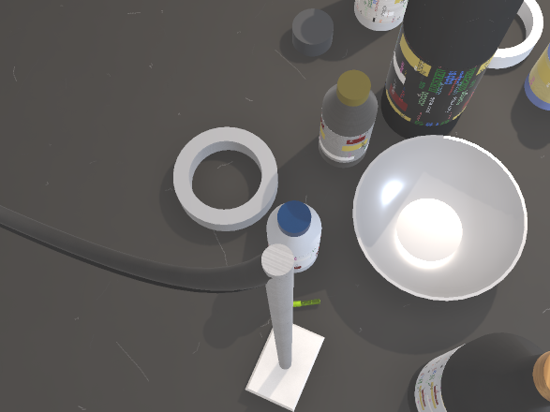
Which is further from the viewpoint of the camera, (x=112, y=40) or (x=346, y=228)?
(x=112, y=40)

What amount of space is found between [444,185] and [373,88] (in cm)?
13.8

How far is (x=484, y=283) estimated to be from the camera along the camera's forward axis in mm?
636

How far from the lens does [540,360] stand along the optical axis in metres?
0.37

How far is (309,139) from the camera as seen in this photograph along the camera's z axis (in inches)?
28.82

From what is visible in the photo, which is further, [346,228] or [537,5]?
[537,5]

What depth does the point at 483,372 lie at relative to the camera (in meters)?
0.44

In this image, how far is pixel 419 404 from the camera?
0.59 m

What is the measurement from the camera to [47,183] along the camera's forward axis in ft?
2.37

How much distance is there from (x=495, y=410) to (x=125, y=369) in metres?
0.37

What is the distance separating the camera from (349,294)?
0.68 m

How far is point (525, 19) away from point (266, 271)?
2.105ft

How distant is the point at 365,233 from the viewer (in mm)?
667

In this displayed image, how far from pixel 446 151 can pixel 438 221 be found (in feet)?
0.24

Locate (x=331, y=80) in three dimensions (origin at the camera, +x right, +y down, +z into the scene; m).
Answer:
(0.063, -0.141, 0.754)

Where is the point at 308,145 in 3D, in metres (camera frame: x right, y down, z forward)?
(0.037, -0.066, 0.730)
